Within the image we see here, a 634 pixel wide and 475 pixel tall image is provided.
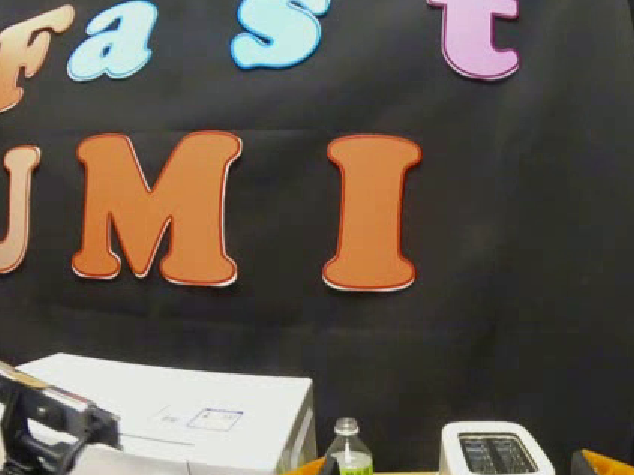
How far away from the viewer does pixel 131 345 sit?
2.806 ft

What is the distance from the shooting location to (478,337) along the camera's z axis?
2.540ft

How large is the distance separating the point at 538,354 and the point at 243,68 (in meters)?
0.813

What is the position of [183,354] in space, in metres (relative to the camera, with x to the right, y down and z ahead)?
(-0.255, 0.235, 0.839)

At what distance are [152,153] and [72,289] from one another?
340mm

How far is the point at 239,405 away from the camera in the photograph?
499 millimetres

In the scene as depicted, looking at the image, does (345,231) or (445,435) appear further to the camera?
(345,231)

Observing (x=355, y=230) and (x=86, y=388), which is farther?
(x=355, y=230)

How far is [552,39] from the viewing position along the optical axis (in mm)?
803

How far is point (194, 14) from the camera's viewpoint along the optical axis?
2.924ft

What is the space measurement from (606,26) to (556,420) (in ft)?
3.068

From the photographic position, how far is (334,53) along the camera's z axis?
84.4cm

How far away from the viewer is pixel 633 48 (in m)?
0.779

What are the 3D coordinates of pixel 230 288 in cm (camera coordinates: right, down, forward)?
(-15.6, 9.9, 83.5)

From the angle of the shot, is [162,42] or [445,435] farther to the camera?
[162,42]

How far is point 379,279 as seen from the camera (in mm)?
804

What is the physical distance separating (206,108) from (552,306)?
758mm

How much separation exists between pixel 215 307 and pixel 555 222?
2.072ft

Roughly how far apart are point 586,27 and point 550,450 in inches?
38.97

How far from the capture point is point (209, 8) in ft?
2.915

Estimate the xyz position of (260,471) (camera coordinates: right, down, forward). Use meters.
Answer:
(-0.058, 0.208, 0.343)
